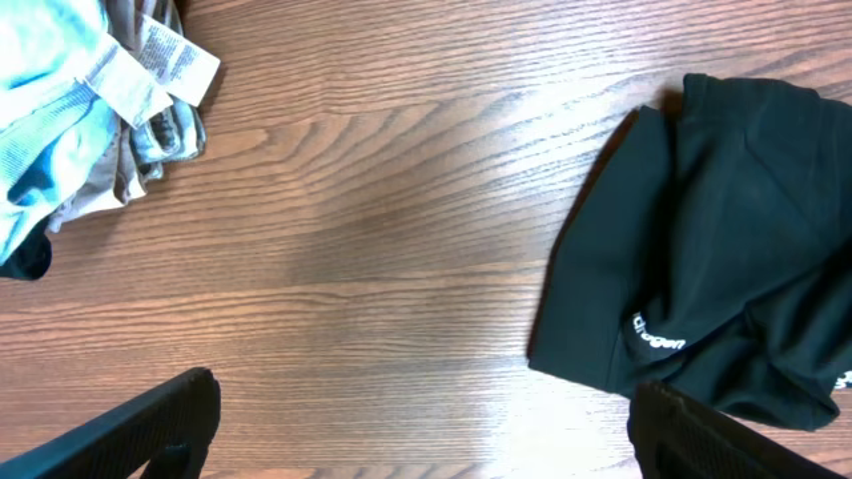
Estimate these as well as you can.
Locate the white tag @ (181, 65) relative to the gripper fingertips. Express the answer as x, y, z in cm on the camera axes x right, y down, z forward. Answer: (-16.3, -15.0, 19.0)
